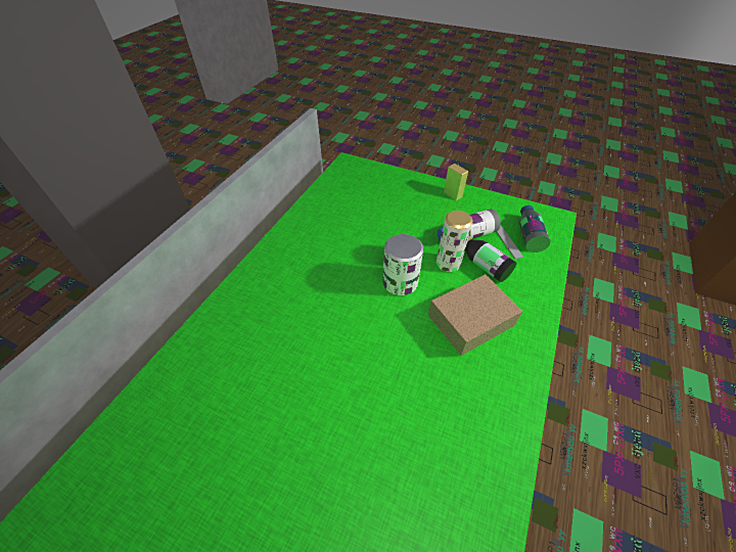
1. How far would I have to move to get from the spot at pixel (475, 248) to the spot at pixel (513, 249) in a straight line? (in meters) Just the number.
0.12
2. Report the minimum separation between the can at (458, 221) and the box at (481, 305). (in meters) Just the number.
0.06
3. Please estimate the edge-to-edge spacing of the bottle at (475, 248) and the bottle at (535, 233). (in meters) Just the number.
0.07
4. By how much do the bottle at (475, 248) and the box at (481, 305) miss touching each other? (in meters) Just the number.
0.04
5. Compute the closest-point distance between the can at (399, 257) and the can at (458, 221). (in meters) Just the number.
0.06
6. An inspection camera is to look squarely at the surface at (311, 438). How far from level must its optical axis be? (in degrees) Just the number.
90
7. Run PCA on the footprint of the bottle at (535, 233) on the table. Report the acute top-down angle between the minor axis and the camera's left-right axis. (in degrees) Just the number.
3
